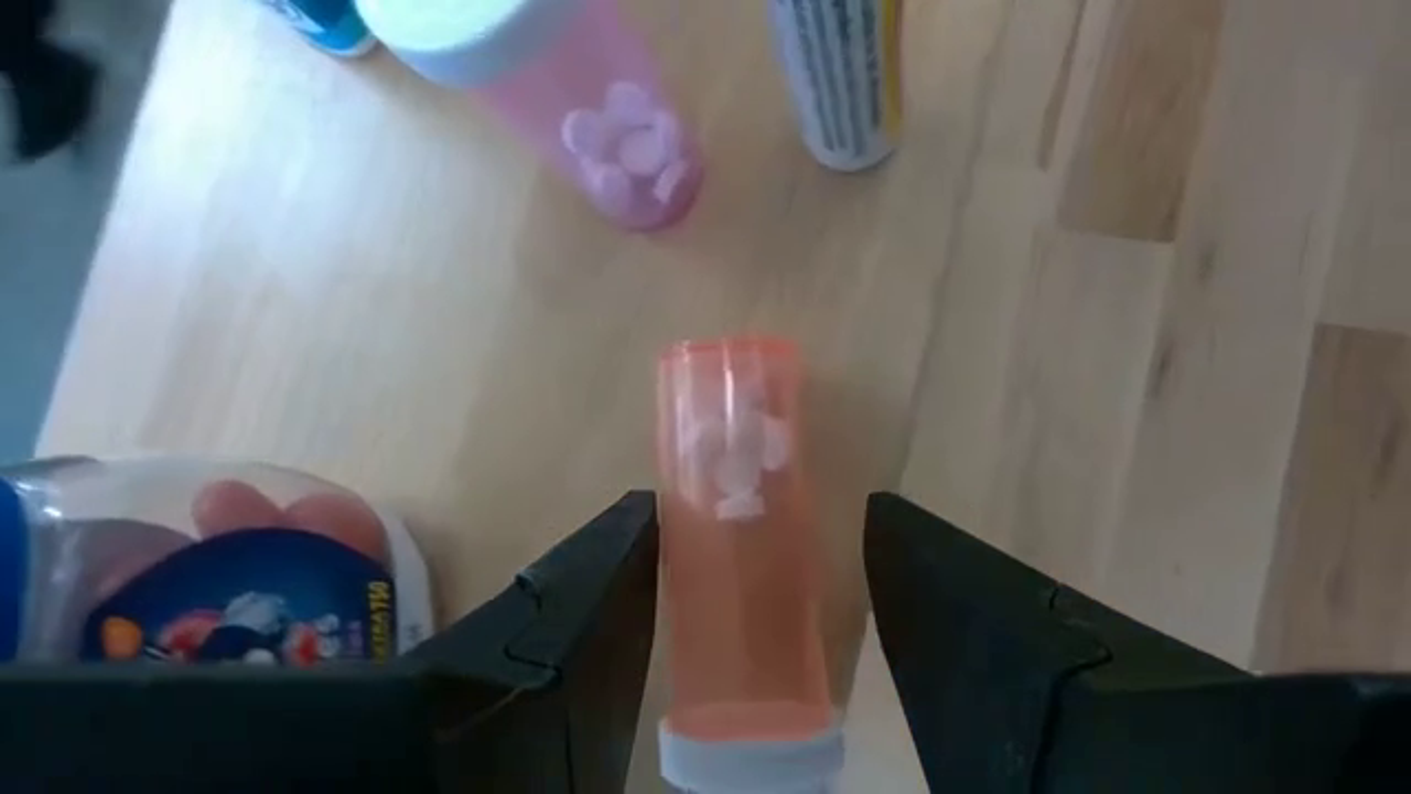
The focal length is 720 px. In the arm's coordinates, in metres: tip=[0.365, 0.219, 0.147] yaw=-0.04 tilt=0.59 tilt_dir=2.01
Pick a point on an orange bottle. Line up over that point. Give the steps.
Orange bottle: pixel (739, 550)
Going straight down, the gripper lands at: (776, 527)
Error right in the picture ~ -0.004 m
Error up in the picture ~ -0.003 m
Picture right, in the arm's axes = (cos(yaw), sin(yaw)) = (cos(-0.04), sin(-0.04)) = (0.999, -0.040)
Picture up, in the arm's axes = (-sin(yaw), cos(yaw)) = (0.040, 0.999)
Move = error right * picture right + error up * picture up = -0.004 * (0.999, -0.040) + (-0.003) * (0.040, 0.999) = (-0.004, -0.003) m
Target = tip + move = (0.365, 0.219) + (-0.004, -0.003) = (0.361, 0.216) m
Length of the move = sqrt((-0.004)**2 + (-0.003)**2) = 0.005 m
Lined up already (within 0.02 m)? 0.005 < 0.02, so yes
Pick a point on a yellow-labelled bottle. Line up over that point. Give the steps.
Yellow-labelled bottle: pixel (838, 80)
Going straight down, the gripper lands at: (776, 527)
Error right in the picture ~ 0.014 m
Error up in the picture ~ 0.059 m
Picture right, in the arm's axes = (cos(yaw), sin(yaw)) = (cos(-0.04), sin(-0.04)) = (0.999, -0.040)
Picture up, in the arm's axes = (-sin(yaw), cos(yaw)) = (0.040, 0.999)
Move = error right * picture right + error up * picture up = 0.014 * (0.999, -0.040) + 0.059 * (0.040, 0.999) = (0.016, 0.058) m
Target = tip + move = (0.365, 0.219) + (0.016, 0.058) = (0.381, 0.277) m
Length of the move = sqrt(0.016**2 + 0.058**2) = 0.060 m
Lined up already (within 0.02 m)? 0.060 >= 0.02, so no
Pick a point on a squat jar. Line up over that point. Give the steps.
Squat jar: pixel (210, 561)
Going straight down, the gripper lands at: (776, 527)
Error right in the picture ~ -0.061 m
Error up in the picture ~ -0.003 m
Picture right, in the arm's axes = (cos(yaw), sin(yaw)) = (cos(-0.04), sin(-0.04)) = (0.999, -0.040)
Picture up, in the arm's axes = (-sin(yaw), cos(yaw)) = (0.040, 0.999)
Move = error right * picture right + error up * picture up = -0.061 * (0.999, -0.040) + (-0.003) * (0.040, 0.999) = (-0.061, -0.001) m
Target = tip + move = (0.365, 0.219) + (-0.061, -0.001) = (0.304, 0.218) m
Length of the move = sqrt((-0.061)**2 + (-0.001)**2) = 0.061 m
Lined up already (within 0.02 m)? 0.061 >= 0.02, so no
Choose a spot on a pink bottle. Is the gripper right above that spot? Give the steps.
Pink bottle: pixel (578, 100)
Going straight down, the gripper lands at: (776, 527)
Error right in the picture ~ -0.019 m
Error up in the picture ~ 0.056 m
Picture right, in the arm's axes = (cos(yaw), sin(yaw)) = (cos(-0.04), sin(-0.04)) = (0.999, -0.040)
Picture up, in the arm's axes = (-sin(yaw), cos(yaw)) = (0.040, 0.999)
Move = error right * picture right + error up * picture up = -0.019 * (0.999, -0.040) + 0.056 * (0.040, 0.999) = (-0.017, 0.057) m
Target = tip + move = (0.365, 0.219) + (-0.017, 0.057) = (0.348, 0.276) m
Length of the move = sqrt((-0.017)**2 + 0.057**2) = 0.059 m
Lined up (within 0.02 m)? 0.059 >= 0.02, so no
